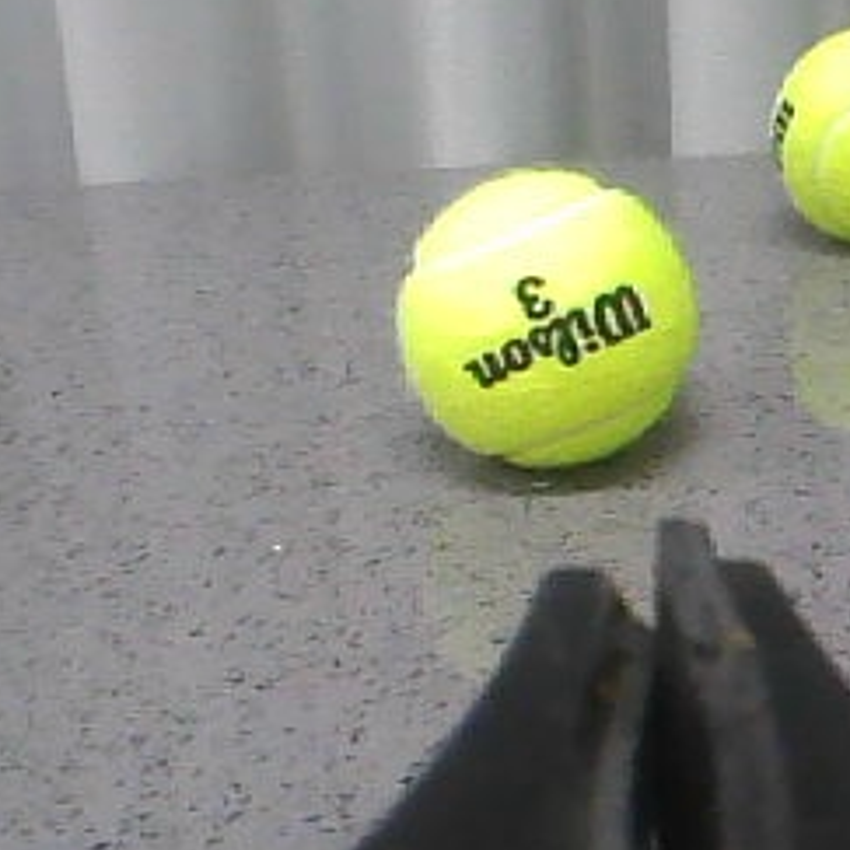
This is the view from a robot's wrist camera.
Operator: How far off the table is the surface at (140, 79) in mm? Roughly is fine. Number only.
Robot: 40
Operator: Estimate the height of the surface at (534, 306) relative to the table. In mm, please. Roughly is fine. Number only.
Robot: 47
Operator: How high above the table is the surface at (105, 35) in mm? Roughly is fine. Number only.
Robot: 58
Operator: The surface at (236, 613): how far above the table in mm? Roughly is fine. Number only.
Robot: 0
